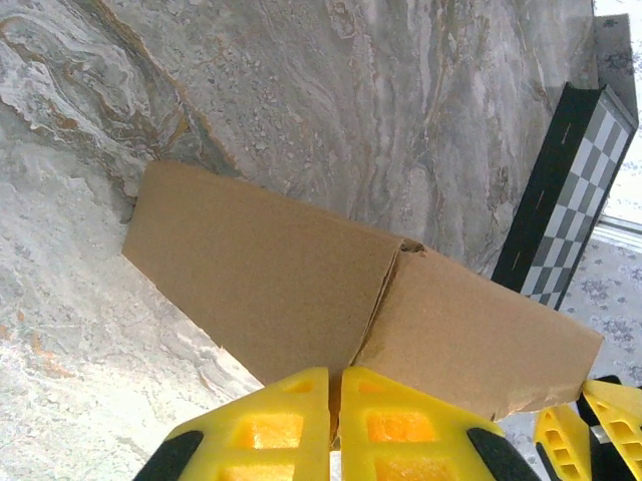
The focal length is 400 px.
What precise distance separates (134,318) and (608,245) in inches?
35.58

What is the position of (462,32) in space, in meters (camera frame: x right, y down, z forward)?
(0.110, -0.167, 0.313)

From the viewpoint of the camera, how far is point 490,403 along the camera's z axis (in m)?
0.165

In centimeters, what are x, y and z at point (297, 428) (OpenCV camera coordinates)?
(-0.5, 3.4, 7.0)

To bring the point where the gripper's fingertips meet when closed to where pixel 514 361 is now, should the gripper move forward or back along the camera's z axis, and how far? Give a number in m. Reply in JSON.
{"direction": "forward", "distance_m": 0.078}

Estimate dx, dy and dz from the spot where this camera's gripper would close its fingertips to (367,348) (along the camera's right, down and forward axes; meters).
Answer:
(0.009, -0.009, 0.001)

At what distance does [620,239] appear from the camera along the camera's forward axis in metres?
0.784

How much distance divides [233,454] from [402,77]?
28.5 cm

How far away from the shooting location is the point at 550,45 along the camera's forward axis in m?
0.405

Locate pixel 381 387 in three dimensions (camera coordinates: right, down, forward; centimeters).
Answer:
(1.1, 2.9, 7.8)

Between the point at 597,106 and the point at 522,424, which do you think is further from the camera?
the point at 522,424

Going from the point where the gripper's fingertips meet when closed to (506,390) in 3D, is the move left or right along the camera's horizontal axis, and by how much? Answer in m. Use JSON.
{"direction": "right", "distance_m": 0.079}

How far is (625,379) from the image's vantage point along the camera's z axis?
69.1 cm

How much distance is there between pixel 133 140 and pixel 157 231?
0.049m

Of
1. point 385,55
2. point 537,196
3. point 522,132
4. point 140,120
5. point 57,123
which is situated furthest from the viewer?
point 537,196

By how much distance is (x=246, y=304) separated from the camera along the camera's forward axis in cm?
12.5

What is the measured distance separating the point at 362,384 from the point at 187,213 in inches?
4.37

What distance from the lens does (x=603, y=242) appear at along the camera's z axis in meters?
0.810

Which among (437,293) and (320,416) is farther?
(437,293)

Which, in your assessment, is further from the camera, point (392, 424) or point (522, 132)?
point (522, 132)

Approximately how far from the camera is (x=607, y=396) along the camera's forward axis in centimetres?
26.2

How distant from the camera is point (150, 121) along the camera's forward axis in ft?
0.628

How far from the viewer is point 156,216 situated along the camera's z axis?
0.181 m

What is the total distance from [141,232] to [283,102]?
11.0cm

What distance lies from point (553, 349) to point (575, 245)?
0.419 metres

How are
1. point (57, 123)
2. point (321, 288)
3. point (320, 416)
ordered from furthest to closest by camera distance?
point (57, 123)
point (321, 288)
point (320, 416)

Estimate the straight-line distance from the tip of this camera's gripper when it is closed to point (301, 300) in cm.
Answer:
2.5
